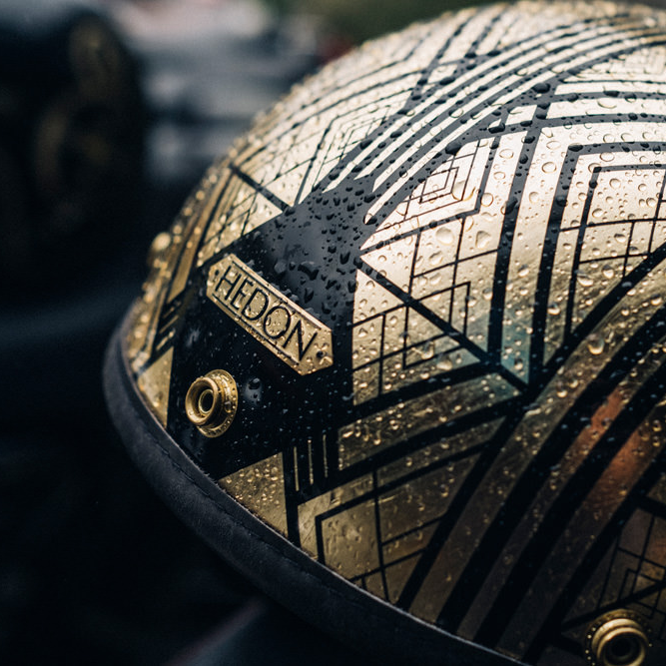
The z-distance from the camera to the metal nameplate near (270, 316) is 8 inches.
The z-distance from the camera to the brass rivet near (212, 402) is 8 inches.
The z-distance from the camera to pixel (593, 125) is 8 inches.
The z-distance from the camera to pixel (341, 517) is 8 inches.
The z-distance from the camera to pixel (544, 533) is 8 inches.
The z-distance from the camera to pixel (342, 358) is 8 inches.
